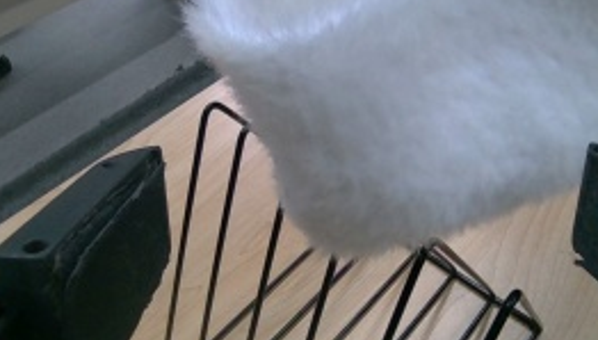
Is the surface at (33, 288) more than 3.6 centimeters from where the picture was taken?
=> yep
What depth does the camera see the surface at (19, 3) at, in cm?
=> It's about 121.9 centimeters away.
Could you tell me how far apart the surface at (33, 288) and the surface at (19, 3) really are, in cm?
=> Close to 139.3 centimeters.
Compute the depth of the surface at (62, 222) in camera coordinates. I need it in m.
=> Looks like 0.072 meters.
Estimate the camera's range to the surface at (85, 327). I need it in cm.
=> Estimated at 7.3 centimeters.
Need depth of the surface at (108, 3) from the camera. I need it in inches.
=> Maybe 76.4 inches.
